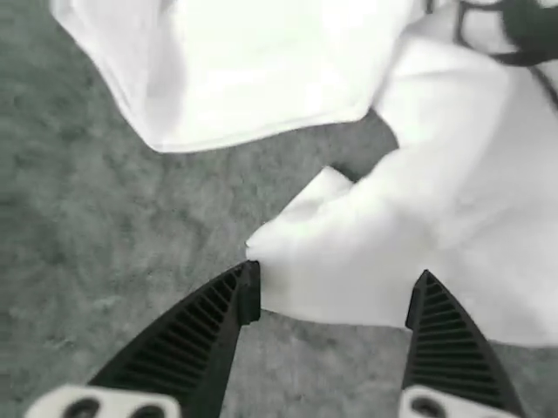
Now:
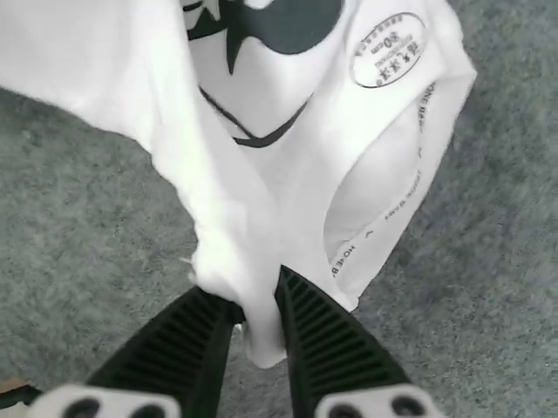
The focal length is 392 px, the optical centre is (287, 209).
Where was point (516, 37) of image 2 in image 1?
out of view
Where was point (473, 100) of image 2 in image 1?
out of view
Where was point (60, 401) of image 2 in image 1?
on the gripper
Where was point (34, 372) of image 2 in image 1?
out of view
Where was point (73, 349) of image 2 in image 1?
out of view
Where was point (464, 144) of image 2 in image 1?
out of view
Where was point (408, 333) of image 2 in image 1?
out of view
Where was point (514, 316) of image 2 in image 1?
out of view
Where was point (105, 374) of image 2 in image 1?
on the gripper
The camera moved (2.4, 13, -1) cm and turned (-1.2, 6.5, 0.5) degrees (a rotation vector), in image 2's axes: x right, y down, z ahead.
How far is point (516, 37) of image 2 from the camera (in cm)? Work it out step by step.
Same point in image 1: out of view, so can't triangulate
Depth by eye: about 19.5 cm
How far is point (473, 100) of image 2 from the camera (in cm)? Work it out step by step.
Same point in image 1: out of view, so can't triangulate
Depth by eye: about 19.9 cm
